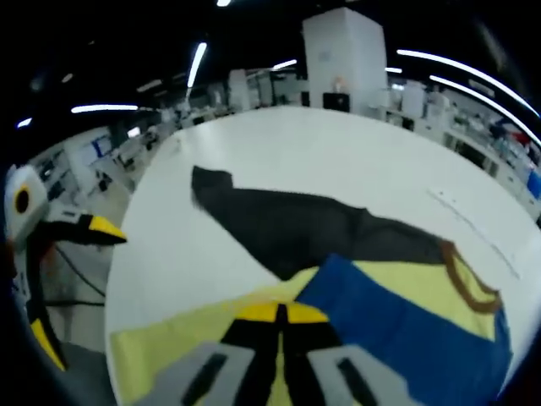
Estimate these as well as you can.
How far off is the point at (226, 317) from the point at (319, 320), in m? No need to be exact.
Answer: 0.09
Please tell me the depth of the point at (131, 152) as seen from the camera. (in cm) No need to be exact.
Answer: 317
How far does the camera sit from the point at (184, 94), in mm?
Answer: 3696
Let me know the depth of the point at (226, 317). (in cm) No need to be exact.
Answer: 14
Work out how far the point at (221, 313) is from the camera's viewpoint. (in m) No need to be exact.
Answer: 0.14
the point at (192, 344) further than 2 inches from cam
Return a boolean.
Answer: True
